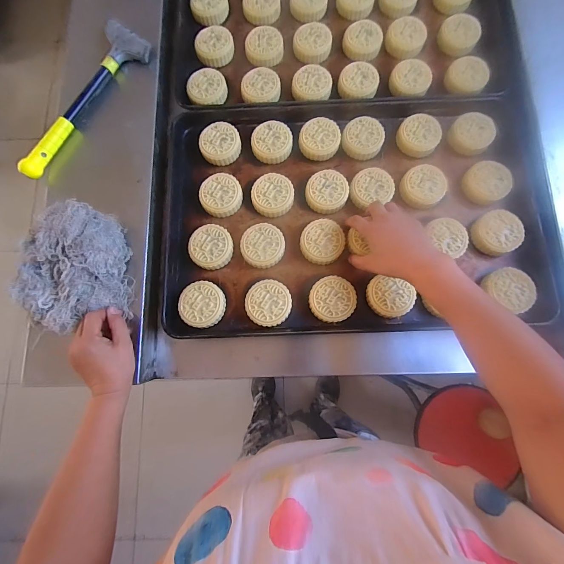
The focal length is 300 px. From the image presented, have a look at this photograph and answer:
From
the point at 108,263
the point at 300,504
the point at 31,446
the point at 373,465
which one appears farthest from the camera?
the point at 31,446

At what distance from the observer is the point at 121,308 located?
0.459 m

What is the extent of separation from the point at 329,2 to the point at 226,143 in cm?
38.8

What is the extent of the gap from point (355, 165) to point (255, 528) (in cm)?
52.1

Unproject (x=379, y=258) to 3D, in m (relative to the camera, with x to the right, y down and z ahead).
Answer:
(0.136, -0.032, 0.424)

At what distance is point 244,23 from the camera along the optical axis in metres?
0.601

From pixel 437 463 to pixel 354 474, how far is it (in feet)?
0.403

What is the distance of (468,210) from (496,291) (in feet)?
0.457

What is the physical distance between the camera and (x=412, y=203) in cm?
50.8

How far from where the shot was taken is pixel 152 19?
0.671 metres

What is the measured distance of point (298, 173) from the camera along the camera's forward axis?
542mm

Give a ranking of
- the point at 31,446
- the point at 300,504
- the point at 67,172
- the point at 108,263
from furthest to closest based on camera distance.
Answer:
the point at 31,446
the point at 67,172
the point at 108,263
the point at 300,504

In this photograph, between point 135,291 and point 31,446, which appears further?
point 31,446

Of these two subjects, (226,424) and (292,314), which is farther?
(226,424)

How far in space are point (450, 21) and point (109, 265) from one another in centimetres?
73.4

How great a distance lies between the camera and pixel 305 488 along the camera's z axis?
0.269m

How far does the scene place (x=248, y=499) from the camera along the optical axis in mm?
264

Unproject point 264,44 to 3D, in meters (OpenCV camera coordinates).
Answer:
(-0.032, -0.440, 0.563)

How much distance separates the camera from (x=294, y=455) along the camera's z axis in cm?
35.3

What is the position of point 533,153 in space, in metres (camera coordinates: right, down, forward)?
(0.405, -0.207, 0.489)

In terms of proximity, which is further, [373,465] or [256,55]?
[256,55]

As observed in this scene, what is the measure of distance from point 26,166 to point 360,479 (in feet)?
2.102

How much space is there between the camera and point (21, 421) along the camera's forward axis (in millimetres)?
1364
